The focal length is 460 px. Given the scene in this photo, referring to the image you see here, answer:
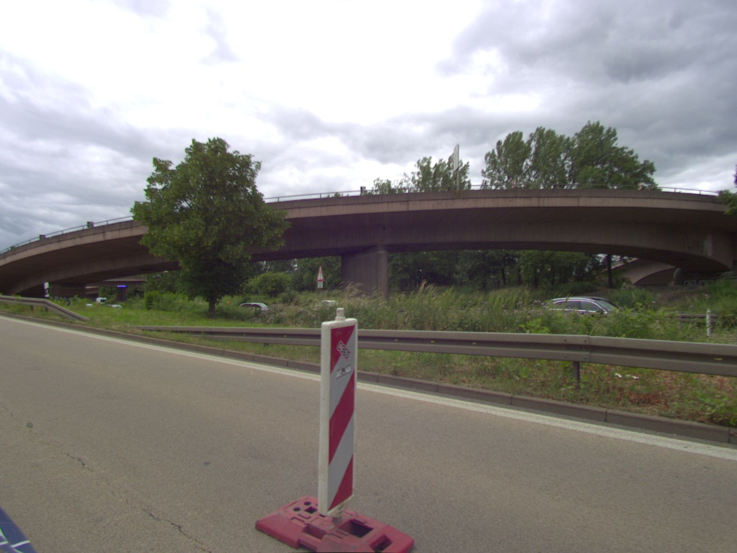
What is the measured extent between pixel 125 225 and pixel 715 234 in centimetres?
5382

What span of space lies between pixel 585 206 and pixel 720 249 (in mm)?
24321

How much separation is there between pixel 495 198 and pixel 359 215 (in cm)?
918

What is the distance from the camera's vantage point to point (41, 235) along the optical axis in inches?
1636

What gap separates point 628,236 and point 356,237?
22677mm

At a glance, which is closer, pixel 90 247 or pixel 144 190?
pixel 144 190

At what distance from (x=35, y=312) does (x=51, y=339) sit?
8.62m

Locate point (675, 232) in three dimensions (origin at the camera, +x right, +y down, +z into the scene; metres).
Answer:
(27.01, -3.76, 41.81)

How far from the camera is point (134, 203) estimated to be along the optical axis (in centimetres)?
1862

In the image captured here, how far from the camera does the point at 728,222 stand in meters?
44.6

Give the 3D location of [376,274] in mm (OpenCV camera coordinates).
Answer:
(533, -141, 34846)

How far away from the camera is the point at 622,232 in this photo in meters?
38.7

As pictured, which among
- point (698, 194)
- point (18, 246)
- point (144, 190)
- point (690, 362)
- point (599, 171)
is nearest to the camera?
point (690, 362)

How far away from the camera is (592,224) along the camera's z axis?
3763 centimetres

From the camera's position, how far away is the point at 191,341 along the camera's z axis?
1029cm

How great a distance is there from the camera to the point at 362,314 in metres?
13.3

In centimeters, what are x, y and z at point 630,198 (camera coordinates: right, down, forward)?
(1872, -543, 3375)

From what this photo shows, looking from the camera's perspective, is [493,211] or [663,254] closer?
[493,211]

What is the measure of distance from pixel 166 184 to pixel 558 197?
25.1 meters

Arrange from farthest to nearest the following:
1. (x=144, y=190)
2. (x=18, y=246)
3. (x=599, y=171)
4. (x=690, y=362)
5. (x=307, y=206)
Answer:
(x=599, y=171) > (x=18, y=246) > (x=307, y=206) > (x=144, y=190) > (x=690, y=362)

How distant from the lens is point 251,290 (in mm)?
19848

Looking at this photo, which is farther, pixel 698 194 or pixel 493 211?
pixel 698 194

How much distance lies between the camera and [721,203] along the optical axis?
35.1 metres
